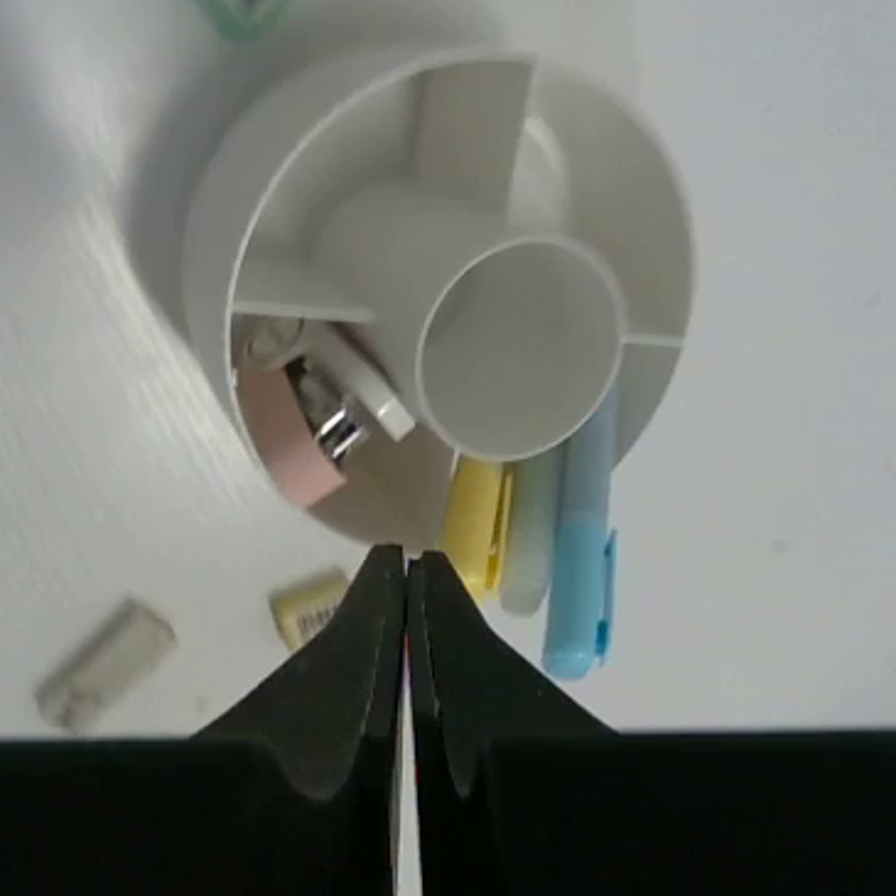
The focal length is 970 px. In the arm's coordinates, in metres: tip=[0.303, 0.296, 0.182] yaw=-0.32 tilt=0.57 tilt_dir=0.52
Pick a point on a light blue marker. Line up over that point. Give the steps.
Light blue marker: pixel (578, 644)
Going straight down, the gripper lands at: (222, 320)
Gap right in the image: about 0.077 m
Gap up in the image: about -0.084 m
Image right, in the arm's axes = (cos(yaw), sin(yaw)) = (cos(-0.32), sin(-0.32)) = (0.949, -0.315)
Image up, in the arm's axes = (-sin(yaw), cos(yaw)) = (0.315, 0.949)
Move = gap right * image right + gap up * image up = 0.077 * (0.949, -0.315) + (-0.084) * (0.315, 0.949) = (0.047, -0.104) m
Goal = tip + move = (0.303, 0.296) + (0.047, -0.104) = (0.350, 0.192) m
Length of the move = sqrt(0.047^2 + (-0.104)^2) = 0.114 m
Lined up to begin with (within 0.02 m)? 0.114 >= 0.02, so no
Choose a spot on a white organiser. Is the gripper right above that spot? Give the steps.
White organiser: pixel (499, 136)
Going straight down, the gripper lands at: (222, 320)
Gap right in the image: about 0.081 m
Gap up in the image: about 0.041 m
Image right, in the arm's axes = (cos(yaw), sin(yaw)) = (cos(-0.32), sin(-0.32)) = (0.949, -0.315)
Image up, in the arm's axes = (-sin(yaw), cos(yaw)) = (0.315, 0.949)
Move = gap right * image right + gap up * image up = 0.081 * (0.949, -0.315) + 0.041 * (0.315, 0.949) = (0.090, 0.013) m
Goal = tip + move = (0.303, 0.296) + (0.090, 0.013) = (0.393, 0.309) m
Length of the move = sqrt(0.090^2 + 0.013^2) = 0.091 m
Lined up (within 0.02 m)? 0.091 >= 0.02, so no
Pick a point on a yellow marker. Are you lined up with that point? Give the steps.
Yellow marker: pixel (484, 484)
Going straight down, the gripper lands at: (222, 320)
Gap right in the image: about 0.068 m
Gap up in the image: about -0.053 m
Image right, in the arm's axes = (cos(yaw), sin(yaw)) = (cos(-0.32), sin(-0.32)) = (0.949, -0.315)
Image up, in the arm's axes = (-sin(yaw), cos(yaw)) = (0.315, 0.949)
Move = gap right * image right + gap up * image up = 0.068 * (0.949, -0.315) + (-0.053) * (0.315, 0.949) = (0.048, -0.072) m
Goal = tip + move = (0.303, 0.296) + (0.048, -0.072) = (0.351, 0.224) m
Length of the move = sqrt(0.048^2 + (-0.072)^2) = 0.087 m
Lined up (within 0.02 m)? 0.087 >= 0.02, so no
